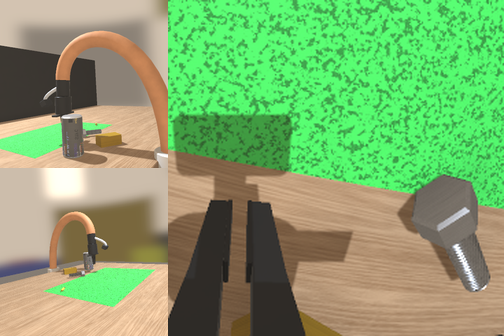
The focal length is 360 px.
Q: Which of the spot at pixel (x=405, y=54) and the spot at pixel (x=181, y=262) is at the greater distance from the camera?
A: The spot at pixel (x=181, y=262)
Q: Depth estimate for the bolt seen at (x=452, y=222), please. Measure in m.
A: Approximately 0.164 metres
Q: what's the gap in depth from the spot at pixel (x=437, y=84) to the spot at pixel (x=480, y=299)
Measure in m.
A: Approximately 0.113 metres
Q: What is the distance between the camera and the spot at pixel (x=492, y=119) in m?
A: Approximately 0.176 metres
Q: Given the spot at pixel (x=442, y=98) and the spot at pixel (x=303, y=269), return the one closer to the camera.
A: The spot at pixel (x=442, y=98)
